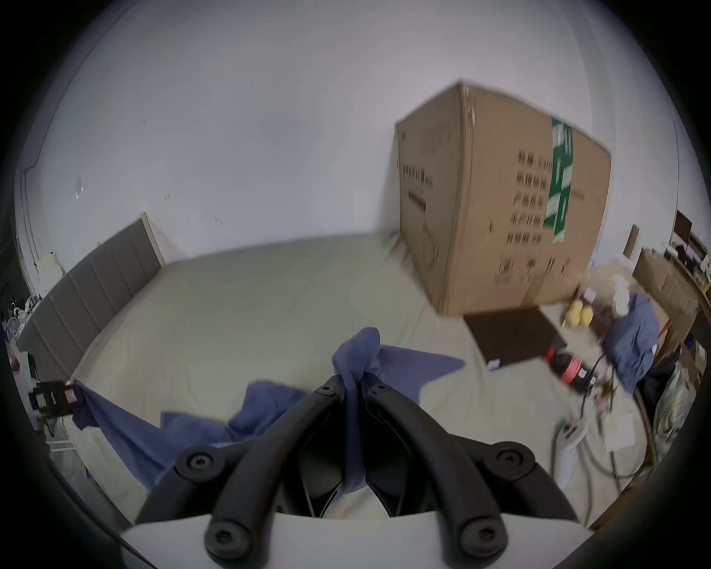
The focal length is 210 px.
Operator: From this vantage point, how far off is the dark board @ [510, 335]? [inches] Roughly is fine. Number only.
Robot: 16
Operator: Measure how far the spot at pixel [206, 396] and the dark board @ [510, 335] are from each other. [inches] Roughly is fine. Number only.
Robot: 28
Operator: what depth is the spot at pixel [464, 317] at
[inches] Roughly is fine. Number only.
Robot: 19
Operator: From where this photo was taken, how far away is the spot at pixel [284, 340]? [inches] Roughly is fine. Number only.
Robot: 18
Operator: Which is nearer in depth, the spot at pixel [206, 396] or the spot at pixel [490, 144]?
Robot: spot at pixel [490, 144]
